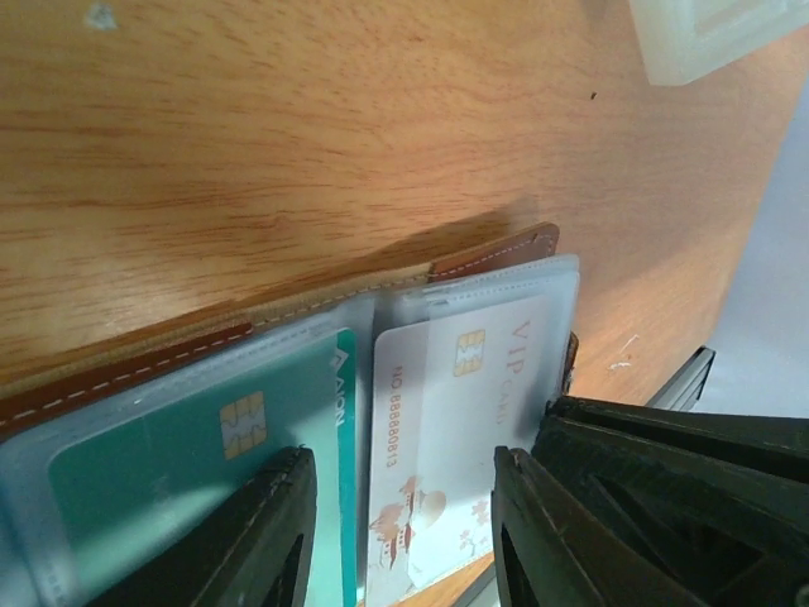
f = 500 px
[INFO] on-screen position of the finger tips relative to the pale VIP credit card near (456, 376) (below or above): Below
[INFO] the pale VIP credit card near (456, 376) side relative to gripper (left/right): Right
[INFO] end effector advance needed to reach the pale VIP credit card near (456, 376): 3cm
